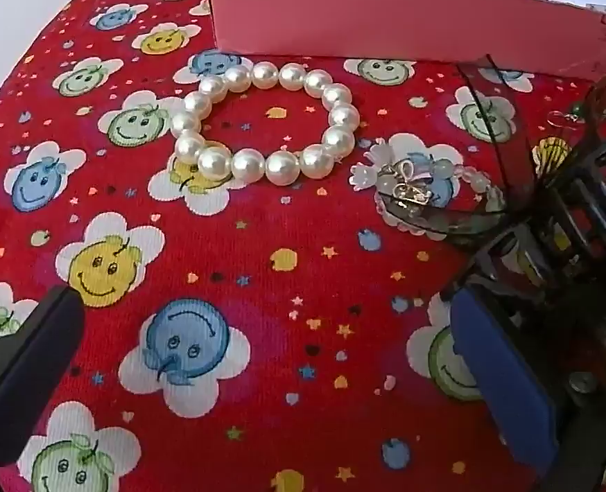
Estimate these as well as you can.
Q1. How far does the camera sit from the red smiley cloth seen at (270, 285)? Give it in m.
A1. Approximately 0.138 m.

Q2. What's the camera depth reading for the pink box seen at (430, 21)? Give it in m.
A2. Approximately 0.178 m.

Q3. Tell me how far it is between the red smiley cloth seen at (270, 285) and the spot at pixel (275, 346). Give it in m.
A3. Approximately 0.021 m.

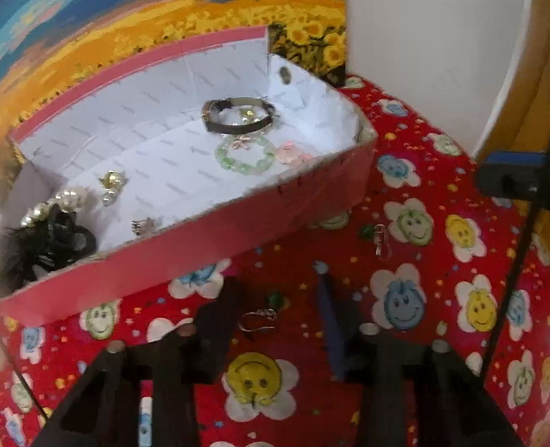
Q4. How far does the camera sit from the small earring seen at (258, 320)? Give it in m.
A4. Approximately 0.114 m.

Q5. What's the camera depth reading for the red cloth seen at (437, 290)? Give it in m.
A5. Approximately 0.115 m.

Q6. Tell me how far it is between the red cloth seen at (437, 290) and the small earring seen at (258, 320). Give it in m.
A6. Approximately 0.104 m.

